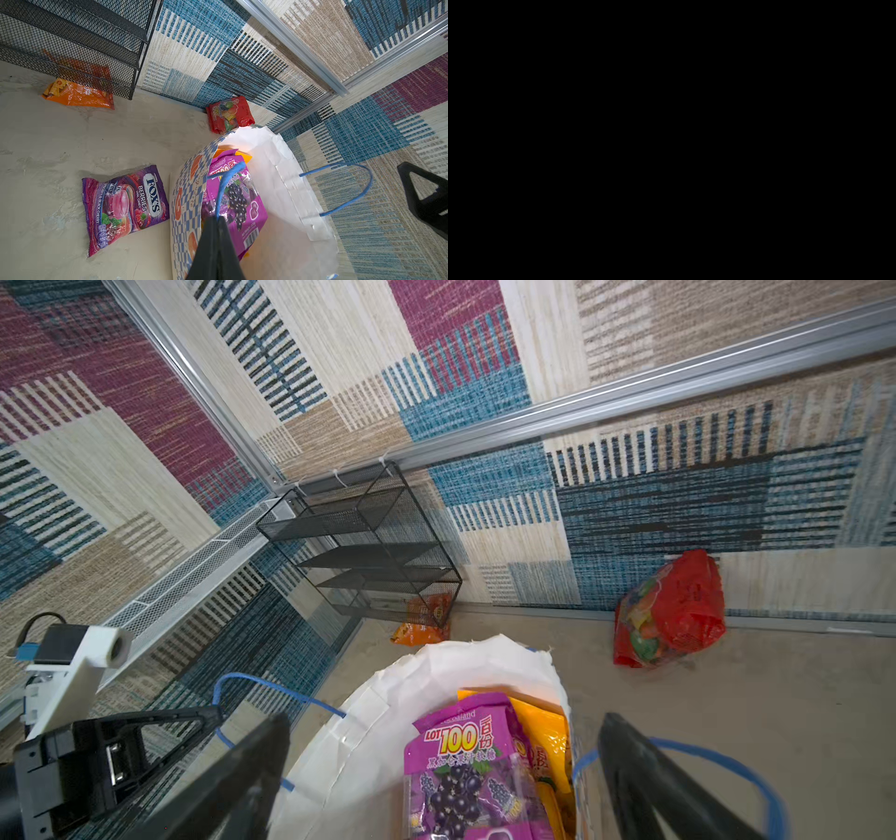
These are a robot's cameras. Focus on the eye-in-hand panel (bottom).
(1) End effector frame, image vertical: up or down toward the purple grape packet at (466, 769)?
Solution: down
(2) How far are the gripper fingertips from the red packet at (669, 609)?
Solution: 17 in
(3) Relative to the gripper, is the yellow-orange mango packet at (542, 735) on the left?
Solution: no
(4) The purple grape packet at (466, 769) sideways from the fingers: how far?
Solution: right 1 in
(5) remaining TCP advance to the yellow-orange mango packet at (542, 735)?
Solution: 6 in
